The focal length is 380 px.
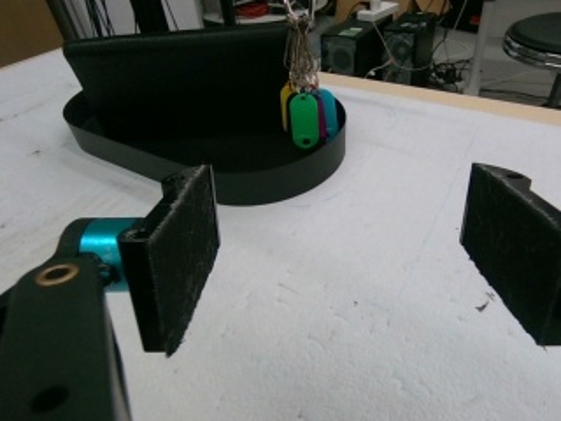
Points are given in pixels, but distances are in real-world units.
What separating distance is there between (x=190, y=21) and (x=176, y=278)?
8.994 feet

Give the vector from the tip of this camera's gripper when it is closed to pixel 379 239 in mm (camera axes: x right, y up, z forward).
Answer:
(46, -10, 129)

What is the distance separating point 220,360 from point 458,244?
6.07 inches

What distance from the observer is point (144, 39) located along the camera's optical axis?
0.315 metres

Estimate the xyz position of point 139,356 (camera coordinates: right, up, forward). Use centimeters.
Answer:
(-7.2, -7.5, 20.0)

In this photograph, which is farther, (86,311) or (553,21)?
(553,21)

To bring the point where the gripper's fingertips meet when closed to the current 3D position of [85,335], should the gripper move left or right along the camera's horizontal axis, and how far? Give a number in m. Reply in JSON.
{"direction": "left", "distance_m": 0.046}

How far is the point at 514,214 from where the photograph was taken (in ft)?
0.283

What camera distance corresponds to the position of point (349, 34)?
59.55 inches

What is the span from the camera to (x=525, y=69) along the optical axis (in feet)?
6.060

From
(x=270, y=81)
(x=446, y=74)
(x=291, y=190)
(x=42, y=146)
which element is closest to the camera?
(x=291, y=190)

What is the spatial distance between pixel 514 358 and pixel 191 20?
8.960 feet

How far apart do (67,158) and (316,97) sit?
242mm

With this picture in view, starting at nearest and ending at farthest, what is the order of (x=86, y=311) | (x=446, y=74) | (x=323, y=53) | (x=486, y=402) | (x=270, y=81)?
(x=86, y=311)
(x=486, y=402)
(x=270, y=81)
(x=323, y=53)
(x=446, y=74)

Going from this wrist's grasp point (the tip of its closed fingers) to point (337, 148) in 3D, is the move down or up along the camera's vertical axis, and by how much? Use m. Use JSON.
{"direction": "up", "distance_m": 0.057}

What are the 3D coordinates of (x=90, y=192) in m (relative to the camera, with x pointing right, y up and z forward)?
(-0.155, 0.015, 0.323)

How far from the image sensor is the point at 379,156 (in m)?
0.311

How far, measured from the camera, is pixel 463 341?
7.11 inches

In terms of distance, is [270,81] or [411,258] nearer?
[411,258]

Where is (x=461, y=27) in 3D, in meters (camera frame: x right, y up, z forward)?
(1.224, 1.237, 2.466)

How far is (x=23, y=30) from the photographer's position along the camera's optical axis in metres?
1.690

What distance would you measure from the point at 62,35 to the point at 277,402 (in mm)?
2113

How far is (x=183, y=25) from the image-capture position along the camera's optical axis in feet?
8.034

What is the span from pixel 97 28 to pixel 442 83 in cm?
152.9

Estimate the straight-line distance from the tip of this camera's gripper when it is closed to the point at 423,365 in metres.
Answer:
0.104

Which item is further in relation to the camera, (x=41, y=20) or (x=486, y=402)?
(x=41, y=20)

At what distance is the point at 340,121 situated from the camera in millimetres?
318
